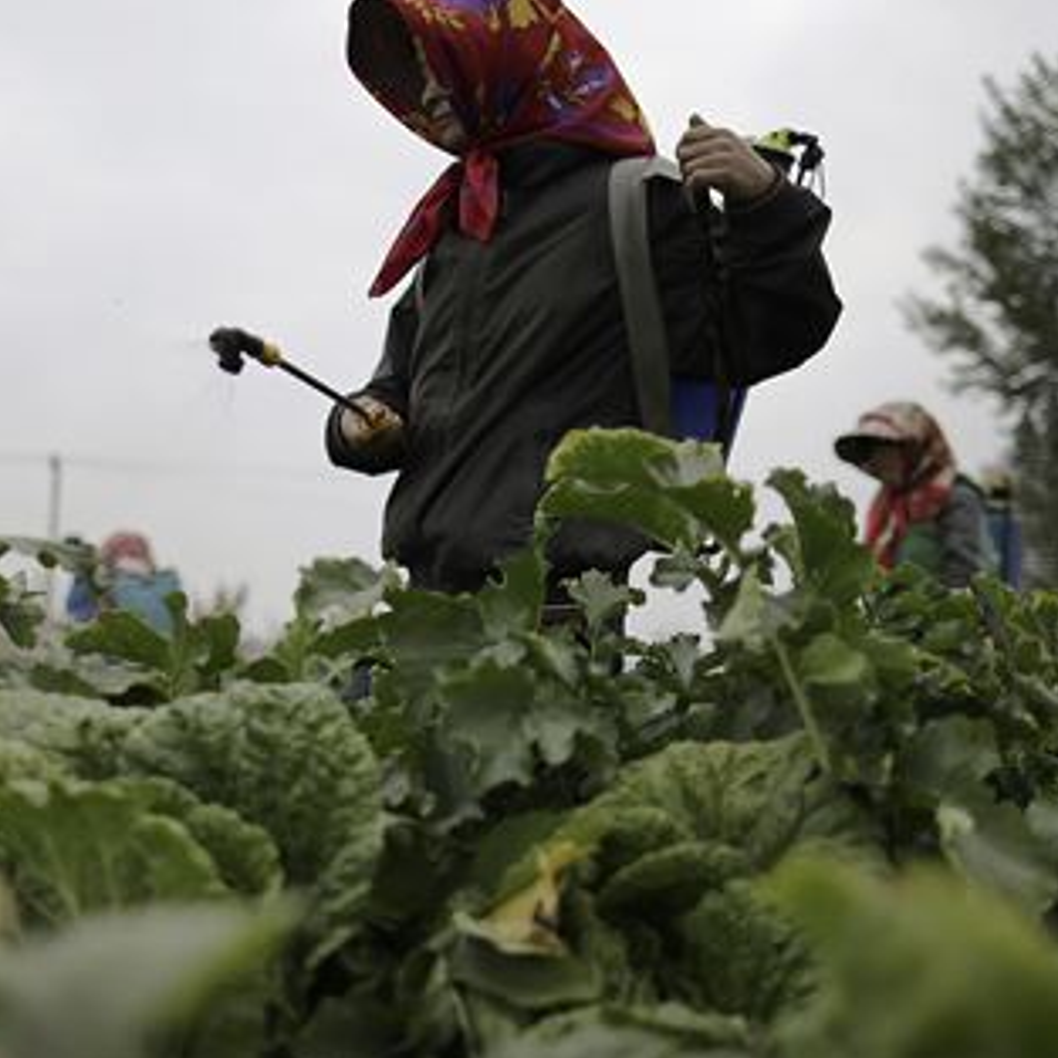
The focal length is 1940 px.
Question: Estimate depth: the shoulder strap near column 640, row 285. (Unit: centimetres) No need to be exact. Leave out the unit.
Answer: 250

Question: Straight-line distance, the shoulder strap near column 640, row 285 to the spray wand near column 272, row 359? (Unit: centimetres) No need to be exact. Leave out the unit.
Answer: 48

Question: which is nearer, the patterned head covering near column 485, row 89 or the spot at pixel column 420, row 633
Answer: spot at pixel column 420, row 633

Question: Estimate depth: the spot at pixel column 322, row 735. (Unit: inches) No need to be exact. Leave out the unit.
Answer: 48

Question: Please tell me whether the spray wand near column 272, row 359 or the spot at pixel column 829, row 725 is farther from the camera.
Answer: spray wand near column 272, row 359

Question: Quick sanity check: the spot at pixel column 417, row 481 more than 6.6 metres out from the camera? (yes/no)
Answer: no

